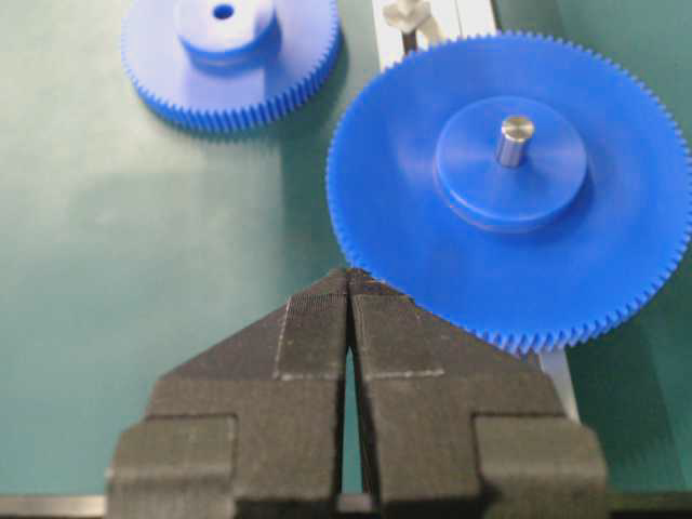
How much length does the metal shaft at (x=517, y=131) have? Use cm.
2.0 cm

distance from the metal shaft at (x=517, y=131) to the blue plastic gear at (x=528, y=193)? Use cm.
2.4 cm

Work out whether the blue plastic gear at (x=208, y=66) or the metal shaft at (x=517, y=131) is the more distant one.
the blue plastic gear

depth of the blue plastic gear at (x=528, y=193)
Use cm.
27.1 cm

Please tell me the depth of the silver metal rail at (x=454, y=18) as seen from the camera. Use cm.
36.5 cm

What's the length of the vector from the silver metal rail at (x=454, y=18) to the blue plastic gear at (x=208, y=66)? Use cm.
13.1 cm

